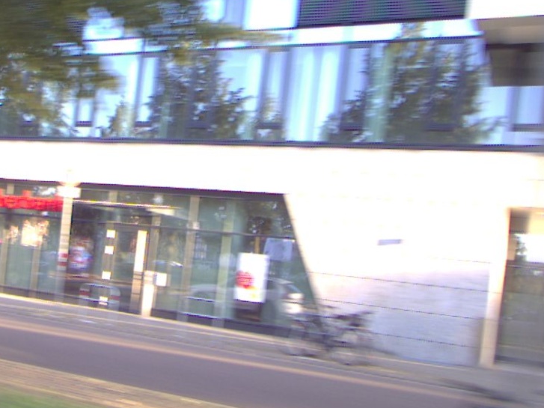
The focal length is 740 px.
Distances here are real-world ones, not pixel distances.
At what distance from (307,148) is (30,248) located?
919 cm

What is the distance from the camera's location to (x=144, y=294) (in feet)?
66.0

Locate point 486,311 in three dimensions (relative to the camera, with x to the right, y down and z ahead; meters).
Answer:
(4.55, 2.31, 17.42)

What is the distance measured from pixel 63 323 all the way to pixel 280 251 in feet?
19.8

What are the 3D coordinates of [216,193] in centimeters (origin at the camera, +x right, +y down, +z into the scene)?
(-150, -28, 2000)

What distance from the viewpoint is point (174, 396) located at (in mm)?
9089

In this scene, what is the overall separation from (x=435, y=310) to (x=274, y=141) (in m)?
5.64

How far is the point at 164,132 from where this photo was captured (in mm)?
22051

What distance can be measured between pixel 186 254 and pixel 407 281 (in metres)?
5.97

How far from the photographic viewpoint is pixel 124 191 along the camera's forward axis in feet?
68.4

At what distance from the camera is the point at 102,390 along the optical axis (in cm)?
881

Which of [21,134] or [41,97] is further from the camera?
[21,134]

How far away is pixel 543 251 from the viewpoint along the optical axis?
544 cm

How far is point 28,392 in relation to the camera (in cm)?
726

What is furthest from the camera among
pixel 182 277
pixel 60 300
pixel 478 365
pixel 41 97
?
pixel 182 277

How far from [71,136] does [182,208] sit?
162 inches

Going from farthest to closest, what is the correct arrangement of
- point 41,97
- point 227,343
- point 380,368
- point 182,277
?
point 182,277
point 227,343
point 380,368
point 41,97

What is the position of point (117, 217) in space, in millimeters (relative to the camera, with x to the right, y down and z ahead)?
(-4563, 352, 21651)

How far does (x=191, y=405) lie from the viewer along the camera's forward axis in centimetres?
864

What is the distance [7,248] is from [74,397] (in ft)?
51.0

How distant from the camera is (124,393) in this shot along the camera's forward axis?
8845 mm

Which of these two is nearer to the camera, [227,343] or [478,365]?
[227,343]

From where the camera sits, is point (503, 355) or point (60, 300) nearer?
point (503, 355)
